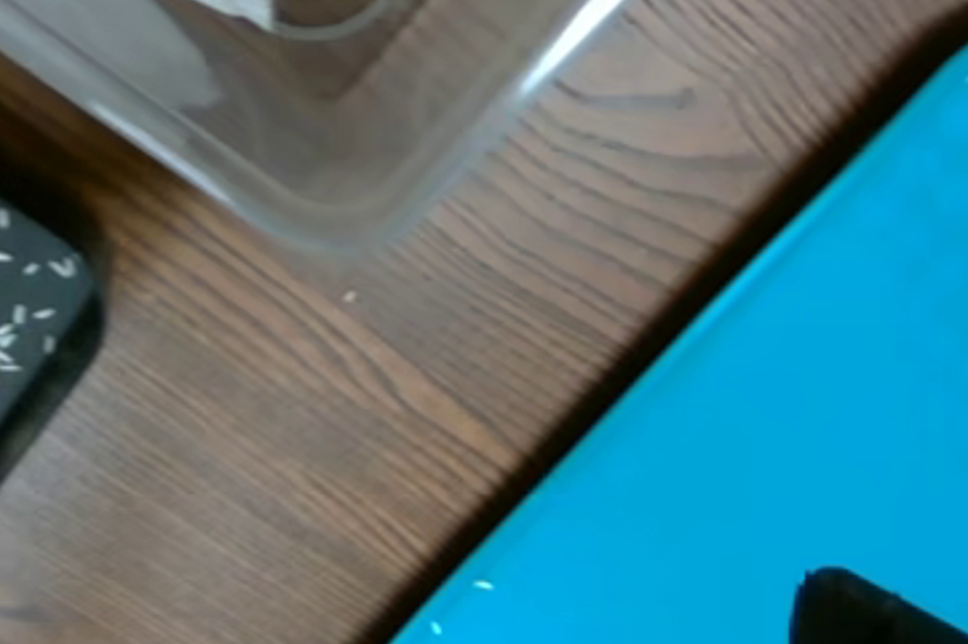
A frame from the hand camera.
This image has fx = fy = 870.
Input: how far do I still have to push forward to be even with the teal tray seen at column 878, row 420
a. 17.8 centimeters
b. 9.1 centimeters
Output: a
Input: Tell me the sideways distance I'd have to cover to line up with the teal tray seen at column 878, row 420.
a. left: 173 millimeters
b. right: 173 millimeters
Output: b
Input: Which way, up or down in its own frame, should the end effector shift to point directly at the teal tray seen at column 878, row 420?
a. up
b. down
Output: b
